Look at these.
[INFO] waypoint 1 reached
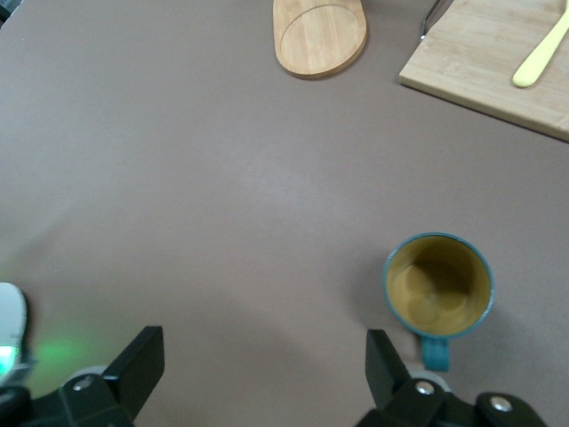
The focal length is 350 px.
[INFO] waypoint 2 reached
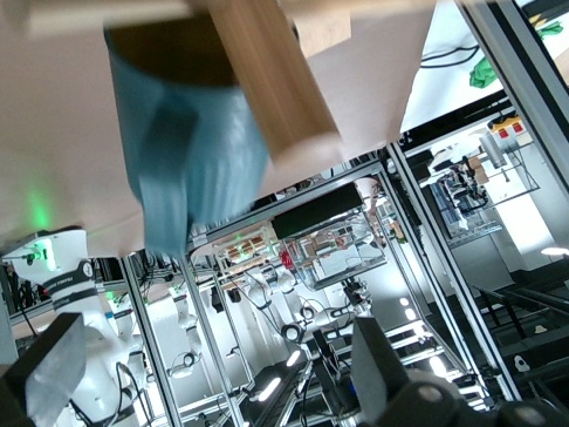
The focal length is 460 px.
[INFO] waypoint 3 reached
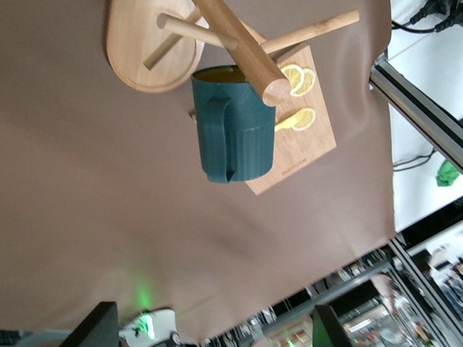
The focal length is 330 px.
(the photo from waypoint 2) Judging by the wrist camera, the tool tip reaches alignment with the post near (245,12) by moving up.
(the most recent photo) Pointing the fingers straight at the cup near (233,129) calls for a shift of 0.01 metres to the right and 0.11 metres up.
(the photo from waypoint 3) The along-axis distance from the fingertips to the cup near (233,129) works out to 0.14 metres.
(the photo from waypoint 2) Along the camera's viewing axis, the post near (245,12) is 0.15 metres out.
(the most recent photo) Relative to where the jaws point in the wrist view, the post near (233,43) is 0.18 metres up.
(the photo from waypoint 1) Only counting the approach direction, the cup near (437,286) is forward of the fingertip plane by 0.19 metres.
